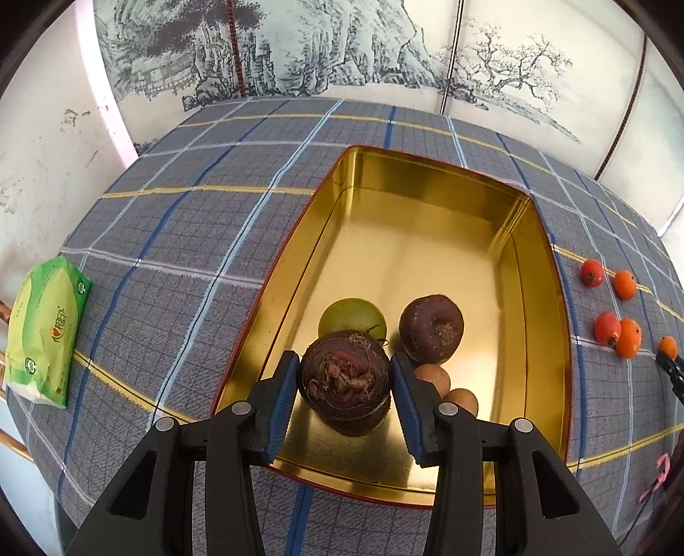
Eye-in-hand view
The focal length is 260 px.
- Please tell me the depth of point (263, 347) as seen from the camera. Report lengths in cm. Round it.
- I'd estimate 14 cm.
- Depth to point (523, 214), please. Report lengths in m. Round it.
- The camera is 0.19 m from point (523, 214).
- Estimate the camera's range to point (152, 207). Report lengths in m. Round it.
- Looks like 0.24 m.
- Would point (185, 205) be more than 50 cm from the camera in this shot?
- no
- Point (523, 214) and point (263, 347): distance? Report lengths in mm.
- Roughly 241 mm in a straight line.
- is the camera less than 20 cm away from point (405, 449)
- yes
